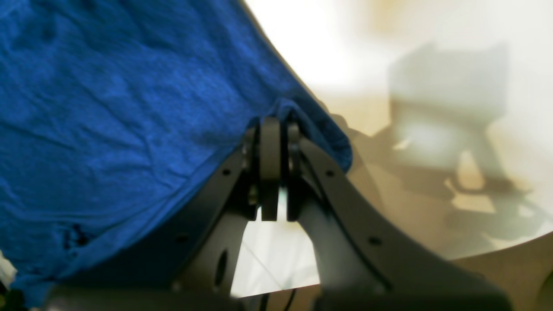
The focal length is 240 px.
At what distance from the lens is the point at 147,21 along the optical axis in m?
0.123

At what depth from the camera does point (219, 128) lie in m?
0.138

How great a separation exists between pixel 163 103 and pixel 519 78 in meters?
0.174

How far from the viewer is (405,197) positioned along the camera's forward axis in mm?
133

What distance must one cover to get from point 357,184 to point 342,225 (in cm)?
8.2

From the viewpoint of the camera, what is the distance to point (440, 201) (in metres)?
0.128

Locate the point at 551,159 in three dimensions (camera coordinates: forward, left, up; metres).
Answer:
(0.104, -0.124, -0.002)

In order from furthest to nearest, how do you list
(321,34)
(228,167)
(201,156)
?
(201,156) > (321,34) > (228,167)

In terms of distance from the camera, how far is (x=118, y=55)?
0.450 feet

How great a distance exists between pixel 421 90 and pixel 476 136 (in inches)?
1.35

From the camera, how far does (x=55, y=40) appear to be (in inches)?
5.56

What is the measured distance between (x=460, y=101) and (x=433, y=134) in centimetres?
1.8

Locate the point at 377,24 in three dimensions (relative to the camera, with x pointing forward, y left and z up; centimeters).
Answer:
(10.3, -4.4, 5.7)

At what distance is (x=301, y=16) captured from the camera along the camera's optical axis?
11.0 centimetres

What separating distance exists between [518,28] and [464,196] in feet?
0.257

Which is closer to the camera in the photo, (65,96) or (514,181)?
(514,181)

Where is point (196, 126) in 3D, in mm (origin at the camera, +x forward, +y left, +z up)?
(142, 48, 18)

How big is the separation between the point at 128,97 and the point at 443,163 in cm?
18.3

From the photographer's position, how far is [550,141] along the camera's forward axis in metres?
0.102

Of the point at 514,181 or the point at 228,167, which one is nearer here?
the point at 228,167

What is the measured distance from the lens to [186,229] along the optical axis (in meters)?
0.061

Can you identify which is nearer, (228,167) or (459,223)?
(228,167)

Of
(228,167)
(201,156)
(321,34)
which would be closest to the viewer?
(228,167)
